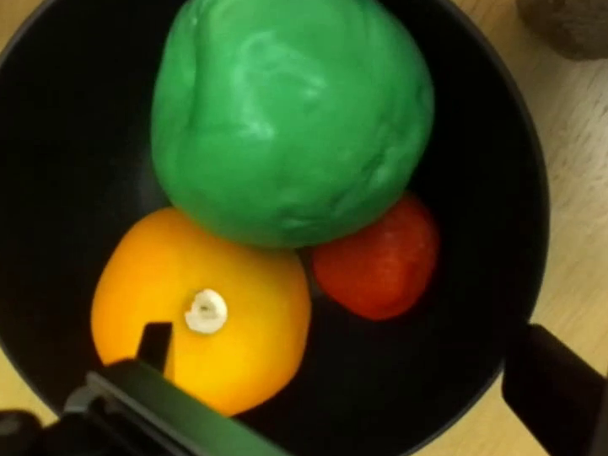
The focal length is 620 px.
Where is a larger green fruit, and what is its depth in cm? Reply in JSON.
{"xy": [289, 103], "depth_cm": 14.1}
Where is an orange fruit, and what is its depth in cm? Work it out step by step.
Pixel: (240, 346)
Edges: (100, 277), (304, 348)
Apparent size = √((304 − 100)² + (348 − 277)²) = 216 px
Physical size ≈ 7.4 cm
Depth = focal length × physical size ÷ apparent size = 620 × 7.4 ÷ 216 = 21.2 cm
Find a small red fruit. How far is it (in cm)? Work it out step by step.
Pixel: (378, 264)
Edges: (329, 297), (438, 235)
Apparent size = √((438 − 329)² + (297 − 235)²) = 125 px
Physical size ≈ 4.3 cm
Depth = focal length × physical size ÷ apparent size = 620 × 4.3 ÷ 125 = 21.3 cm
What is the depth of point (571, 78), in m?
0.213
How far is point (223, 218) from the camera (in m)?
0.158
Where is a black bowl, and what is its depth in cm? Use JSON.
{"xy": [61, 120], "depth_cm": 20.6}
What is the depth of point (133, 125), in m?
0.230
